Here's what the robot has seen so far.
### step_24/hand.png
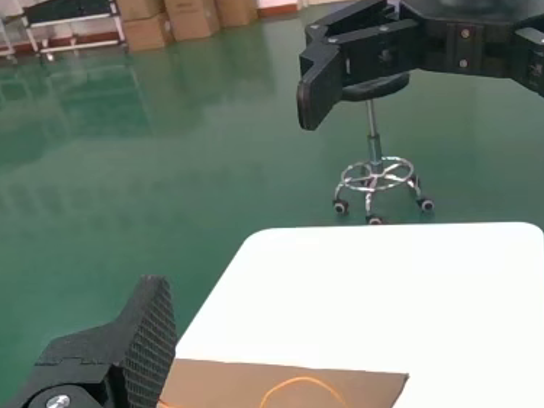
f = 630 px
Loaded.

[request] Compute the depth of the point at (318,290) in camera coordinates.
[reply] 1096 millimetres
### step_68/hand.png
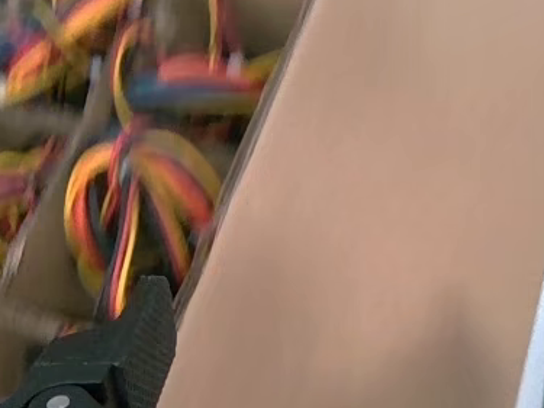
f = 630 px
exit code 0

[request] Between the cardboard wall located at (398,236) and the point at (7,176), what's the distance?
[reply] 161 millimetres
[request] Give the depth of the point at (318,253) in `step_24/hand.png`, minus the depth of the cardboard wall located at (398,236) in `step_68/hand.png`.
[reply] 964 millimetres
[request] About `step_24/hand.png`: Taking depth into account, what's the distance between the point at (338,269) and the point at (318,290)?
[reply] 73 millimetres
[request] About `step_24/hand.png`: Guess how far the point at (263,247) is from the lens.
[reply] 1239 millimetres
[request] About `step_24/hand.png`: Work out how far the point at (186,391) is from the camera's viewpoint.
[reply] 497 millimetres
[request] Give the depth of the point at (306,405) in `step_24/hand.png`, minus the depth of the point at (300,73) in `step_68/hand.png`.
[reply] 201 millimetres
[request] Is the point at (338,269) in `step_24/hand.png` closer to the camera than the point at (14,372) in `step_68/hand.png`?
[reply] no
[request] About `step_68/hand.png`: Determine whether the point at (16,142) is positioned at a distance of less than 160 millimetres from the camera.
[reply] no
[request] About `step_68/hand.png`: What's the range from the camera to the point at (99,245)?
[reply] 273 millimetres
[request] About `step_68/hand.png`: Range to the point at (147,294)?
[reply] 144 millimetres
